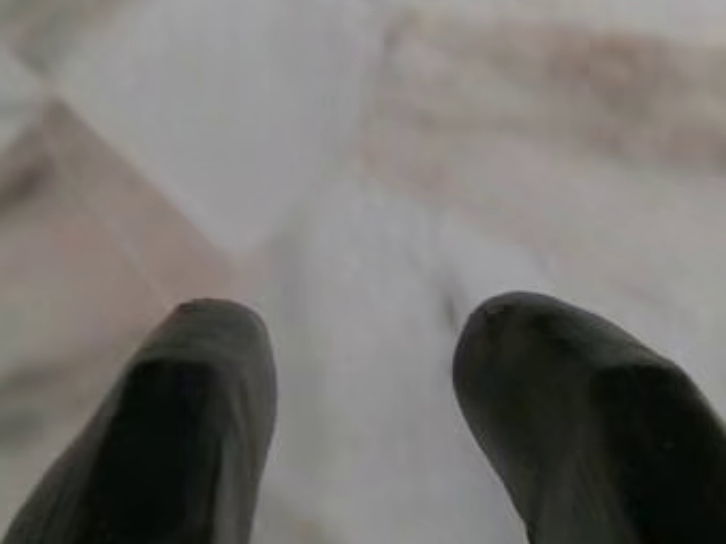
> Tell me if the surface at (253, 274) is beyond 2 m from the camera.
no
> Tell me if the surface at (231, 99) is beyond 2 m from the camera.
no
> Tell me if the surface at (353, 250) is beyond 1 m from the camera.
no
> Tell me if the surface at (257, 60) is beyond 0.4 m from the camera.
yes
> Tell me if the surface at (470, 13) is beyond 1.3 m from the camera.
no
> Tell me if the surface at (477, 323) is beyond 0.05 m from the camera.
yes
